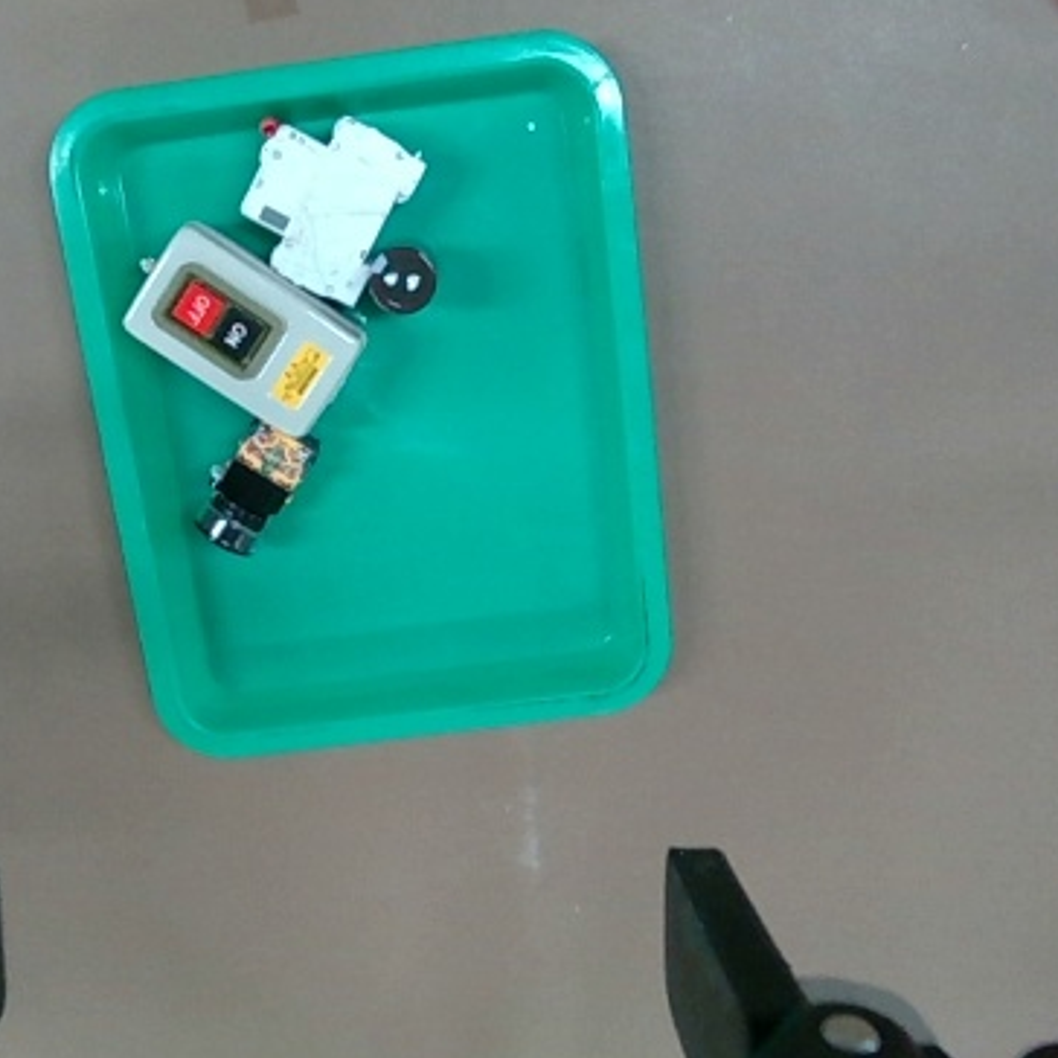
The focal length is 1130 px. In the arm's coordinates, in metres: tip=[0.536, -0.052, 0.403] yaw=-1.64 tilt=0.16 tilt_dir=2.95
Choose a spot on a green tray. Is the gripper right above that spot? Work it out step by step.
Green tray: pixel (463, 574)
Going straight down, the gripper lands at: (404, 374)
Error right in the image ≈ 0.027 m
Error up in the image ≈ -0.105 m
Image right, in the arm's axes = (cos(yaw), sin(yaw)) = (cos(-1.64), sin(-1.64)) = (-0.069, -0.998)
Image up, in the arm's axes = (-sin(yaw), cos(yaw)) = (0.998, -0.069)
Move = error right · image right + error up · image up = 0.027 · (-0.069, -0.998) + (-0.105) · (0.998, -0.069) = (-0.107, -0.020) m
New position = tip + move = (0.536, -0.052) + (-0.107, -0.020) = (0.429, -0.072) m
Length of the move = √((-0.107)² + (-0.020)²) = 0.109 m
Lined up (within 0.02 m)? 0.109 ≥ 0.02, so no
